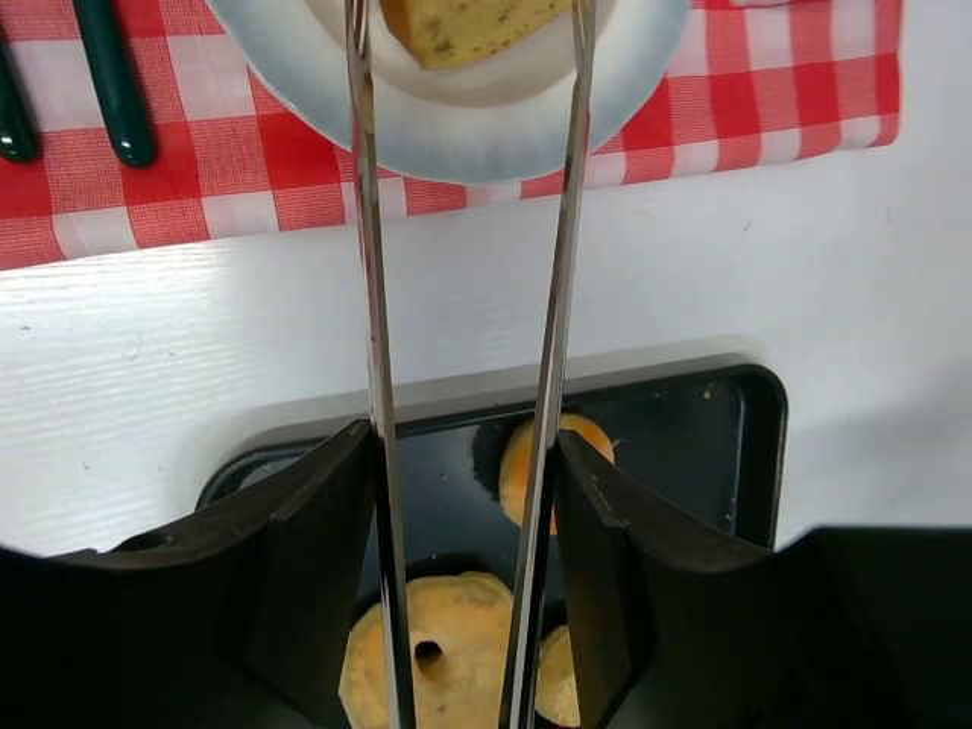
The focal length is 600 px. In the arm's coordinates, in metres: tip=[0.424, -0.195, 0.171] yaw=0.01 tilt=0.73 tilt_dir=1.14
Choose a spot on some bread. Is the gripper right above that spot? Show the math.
Bread: at (474, 25)
Spot straight below the gripper: (361, 335)
Error right in the picture: about 0.034 m
Error up in the picture: about 0.123 m
Picture right, in the arm's axes = (cos(yaw), sin(yaw)) = (cos(0.01), sin(0.01)) = (1.000, 0.010)
Picture up, in the arm's axes = (-sin(yaw), cos(yaw)) = (-0.010, 1.000)
Move = error right * picture right + error up * picture up = 0.034 * (1.000, 0.010) + 0.123 * (-0.010, 1.000) = (0.033, 0.123) m
Target = tip + move = (0.424, -0.195) + (0.033, 0.123) = (0.457, -0.072) m
Distance to move = sqrt(0.033^2 + 0.123^2) = 0.127 m
Lined up (within 0.02 m)? 0.127 >= 0.02, so no
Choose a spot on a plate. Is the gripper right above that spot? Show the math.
Plate: at (503, 129)
Spot straight below the gripper: (361, 335)
Error right in the picture: about 0.055 m
Error up in the picture: about 0.091 m
Picture right, in the arm's axes = (cos(yaw), sin(yaw)) = (cos(0.01), sin(0.01)) = (1.000, 0.010)
Picture up, in the arm's axes = (-sin(yaw), cos(yaw)) = (-0.010, 1.000)
Move = error right * picture right + error up * picture up = 0.055 * (1.000, 0.010) + 0.091 * (-0.010, 1.000) = (0.054, 0.092) m
Target = tip + move = (0.424, -0.195) + (0.054, 0.092) = (0.478, -0.103) m
Distance to move = sqrt(0.054^2 + 0.092^2) = 0.107 m
Lined up (within 0.02 m)? 0.107 >= 0.02, so no
